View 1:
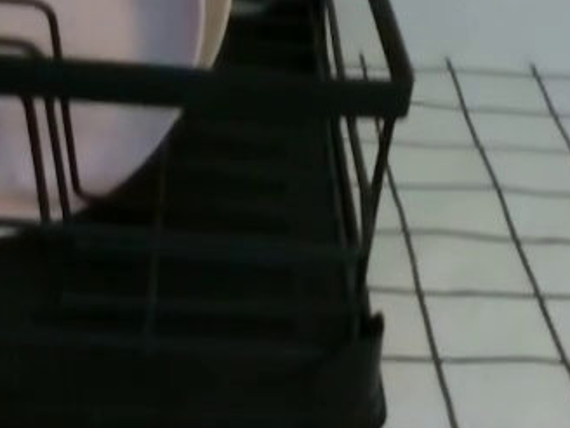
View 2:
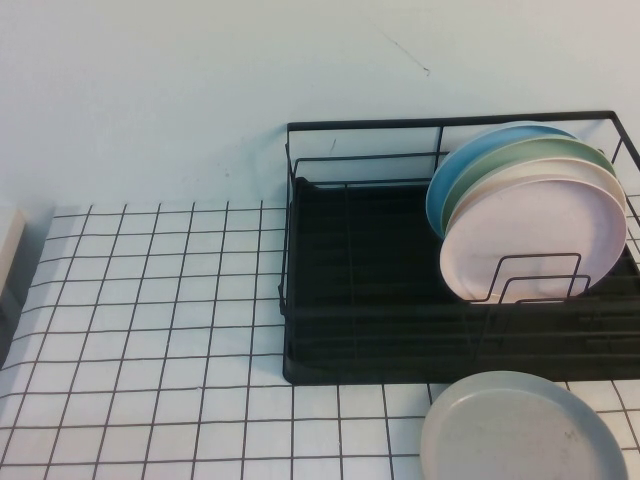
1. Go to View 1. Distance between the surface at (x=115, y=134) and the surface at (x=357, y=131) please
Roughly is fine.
6 inches
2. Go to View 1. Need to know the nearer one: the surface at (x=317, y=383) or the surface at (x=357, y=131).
the surface at (x=317, y=383)
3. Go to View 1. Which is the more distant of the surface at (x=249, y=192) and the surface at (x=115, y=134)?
the surface at (x=249, y=192)
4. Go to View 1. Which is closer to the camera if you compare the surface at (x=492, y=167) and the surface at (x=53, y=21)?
the surface at (x=53, y=21)
